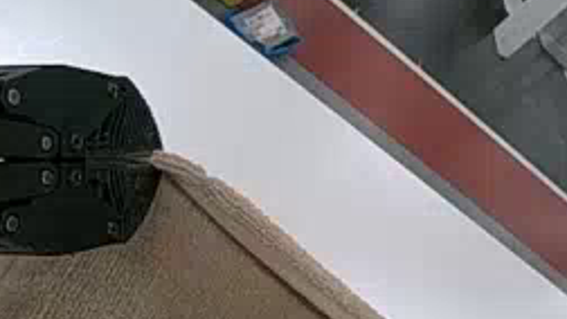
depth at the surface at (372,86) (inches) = 96
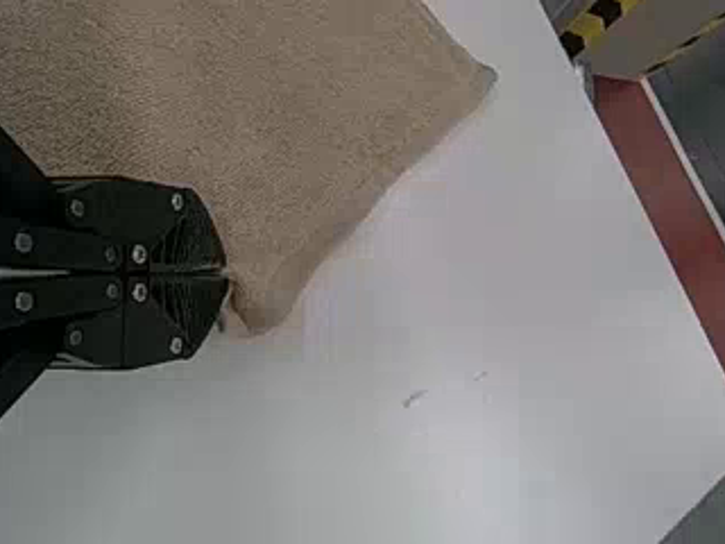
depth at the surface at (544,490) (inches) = 11
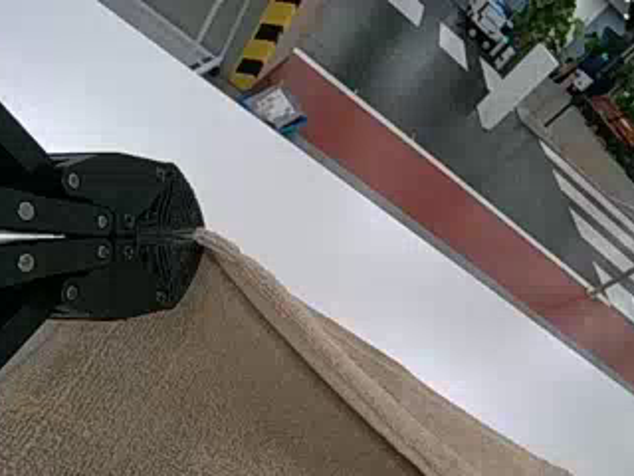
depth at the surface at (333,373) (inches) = 11
